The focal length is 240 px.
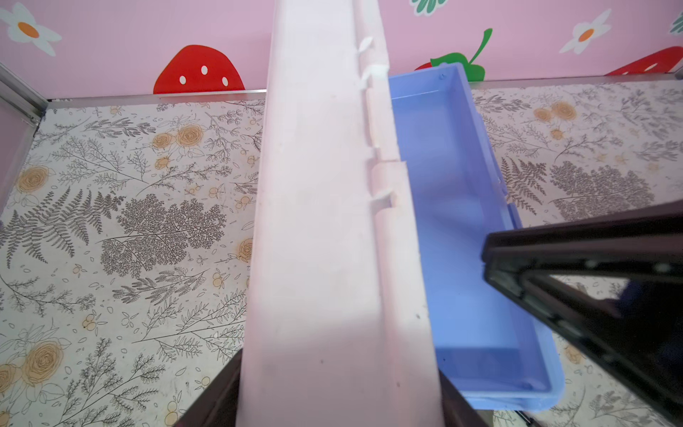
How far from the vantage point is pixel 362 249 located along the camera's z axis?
82mm

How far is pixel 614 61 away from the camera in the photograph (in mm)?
436

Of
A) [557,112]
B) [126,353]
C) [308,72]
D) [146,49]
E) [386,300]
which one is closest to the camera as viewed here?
[386,300]

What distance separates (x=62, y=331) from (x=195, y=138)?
27.4cm

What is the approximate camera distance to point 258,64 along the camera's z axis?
1.289 feet

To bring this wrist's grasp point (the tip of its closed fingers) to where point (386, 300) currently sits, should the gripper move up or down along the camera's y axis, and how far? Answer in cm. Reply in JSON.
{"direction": "up", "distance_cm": 2.8}

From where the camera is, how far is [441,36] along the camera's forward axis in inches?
14.82

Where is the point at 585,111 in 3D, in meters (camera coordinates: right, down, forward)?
(0.427, -0.177, 0.402)

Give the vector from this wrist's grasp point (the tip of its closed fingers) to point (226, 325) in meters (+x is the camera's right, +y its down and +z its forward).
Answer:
(-0.122, 0.059, 0.183)

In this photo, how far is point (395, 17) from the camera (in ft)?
1.14

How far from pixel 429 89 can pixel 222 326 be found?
32.1 centimetres

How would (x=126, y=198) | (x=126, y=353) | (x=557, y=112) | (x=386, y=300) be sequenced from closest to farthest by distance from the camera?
1. (x=386, y=300)
2. (x=126, y=353)
3. (x=126, y=198)
4. (x=557, y=112)

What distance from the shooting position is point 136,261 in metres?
0.30

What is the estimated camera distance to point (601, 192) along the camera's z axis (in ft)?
1.14

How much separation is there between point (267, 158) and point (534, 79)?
1.945ft

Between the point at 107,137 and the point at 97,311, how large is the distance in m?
0.25

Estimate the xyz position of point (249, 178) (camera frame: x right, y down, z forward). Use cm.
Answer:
(-11.9, -6.1, 34.6)

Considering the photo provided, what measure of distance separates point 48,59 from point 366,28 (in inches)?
20.41

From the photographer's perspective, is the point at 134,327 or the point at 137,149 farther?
the point at 137,149

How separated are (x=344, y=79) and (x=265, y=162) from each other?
0.05 meters

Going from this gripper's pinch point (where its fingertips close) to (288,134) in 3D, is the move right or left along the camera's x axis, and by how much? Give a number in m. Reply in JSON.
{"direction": "left", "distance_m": 0.017}

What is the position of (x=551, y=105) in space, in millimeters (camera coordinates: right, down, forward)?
(372, -187, 405)

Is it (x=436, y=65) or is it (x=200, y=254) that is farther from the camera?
(x=436, y=65)

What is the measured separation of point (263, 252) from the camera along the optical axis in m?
0.08

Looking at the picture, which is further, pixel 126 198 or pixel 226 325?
pixel 126 198

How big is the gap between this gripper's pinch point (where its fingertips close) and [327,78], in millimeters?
114

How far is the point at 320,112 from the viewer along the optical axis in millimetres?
103
